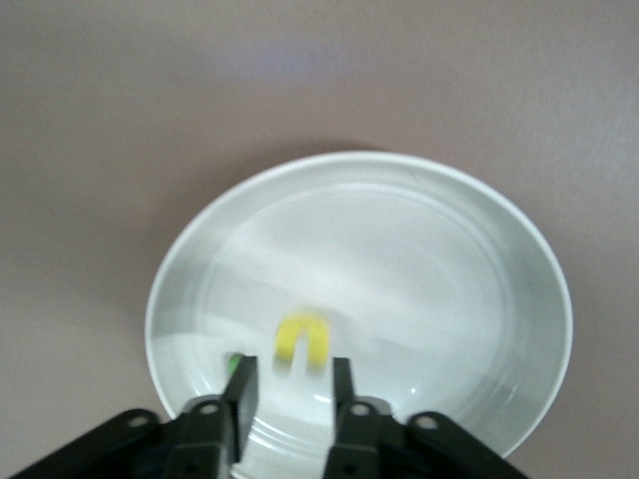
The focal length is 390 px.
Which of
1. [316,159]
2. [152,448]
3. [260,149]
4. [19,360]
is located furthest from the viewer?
[19,360]

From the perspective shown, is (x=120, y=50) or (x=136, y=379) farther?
(x=136, y=379)

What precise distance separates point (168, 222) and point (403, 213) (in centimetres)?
11.2

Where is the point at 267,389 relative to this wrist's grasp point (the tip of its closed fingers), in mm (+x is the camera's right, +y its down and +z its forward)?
(-20, 23, 50)

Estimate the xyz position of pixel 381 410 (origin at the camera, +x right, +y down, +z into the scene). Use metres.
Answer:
(0.030, 0.085, 0.193)

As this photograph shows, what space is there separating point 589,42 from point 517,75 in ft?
0.097

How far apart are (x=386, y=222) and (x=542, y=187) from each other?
7.4cm

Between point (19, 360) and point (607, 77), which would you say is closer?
point (607, 77)

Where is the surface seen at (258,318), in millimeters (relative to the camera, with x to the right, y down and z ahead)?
(-33, 40, 198)

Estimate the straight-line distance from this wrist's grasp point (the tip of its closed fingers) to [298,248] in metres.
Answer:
0.059

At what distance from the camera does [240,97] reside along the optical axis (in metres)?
0.165

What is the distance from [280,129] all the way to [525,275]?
0.421ft

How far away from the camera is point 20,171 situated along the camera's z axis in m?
0.178

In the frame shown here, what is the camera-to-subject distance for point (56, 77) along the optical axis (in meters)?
0.163

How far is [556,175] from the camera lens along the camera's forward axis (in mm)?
175

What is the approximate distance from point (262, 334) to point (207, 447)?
10.7 cm

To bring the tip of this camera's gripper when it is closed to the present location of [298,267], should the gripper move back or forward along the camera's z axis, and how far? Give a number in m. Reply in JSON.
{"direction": "forward", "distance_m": 0.024}

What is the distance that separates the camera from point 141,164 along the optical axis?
17.6cm

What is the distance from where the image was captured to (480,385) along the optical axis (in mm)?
206

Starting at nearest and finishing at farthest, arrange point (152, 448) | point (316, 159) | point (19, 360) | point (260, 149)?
1. point (152, 448)
2. point (316, 159)
3. point (260, 149)
4. point (19, 360)

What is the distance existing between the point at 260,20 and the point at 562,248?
173 mm

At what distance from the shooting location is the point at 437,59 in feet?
0.521

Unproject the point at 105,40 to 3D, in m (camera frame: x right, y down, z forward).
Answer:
(-0.089, -0.083, 0.158)

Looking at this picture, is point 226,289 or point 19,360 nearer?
point 226,289

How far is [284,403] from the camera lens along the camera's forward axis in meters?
0.218

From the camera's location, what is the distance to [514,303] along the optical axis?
185mm

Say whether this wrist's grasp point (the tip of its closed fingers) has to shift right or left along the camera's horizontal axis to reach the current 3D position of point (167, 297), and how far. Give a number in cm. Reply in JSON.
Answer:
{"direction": "left", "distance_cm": 6.0}
